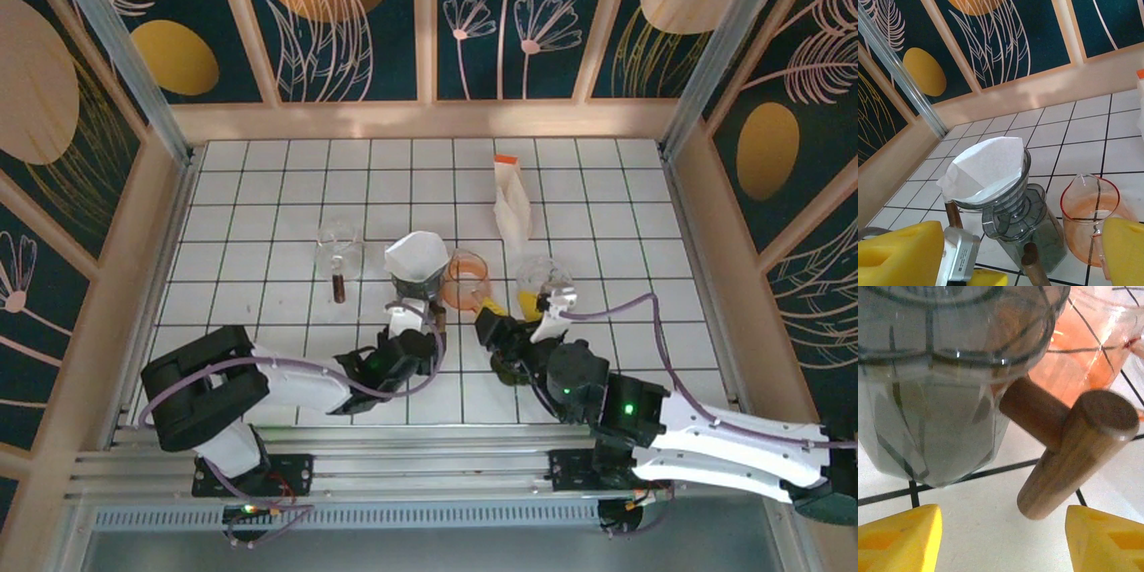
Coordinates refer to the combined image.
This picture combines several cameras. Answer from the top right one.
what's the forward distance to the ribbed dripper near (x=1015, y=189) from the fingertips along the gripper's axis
That'd be 13.1 cm.
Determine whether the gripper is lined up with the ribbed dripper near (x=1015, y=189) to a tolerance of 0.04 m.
no
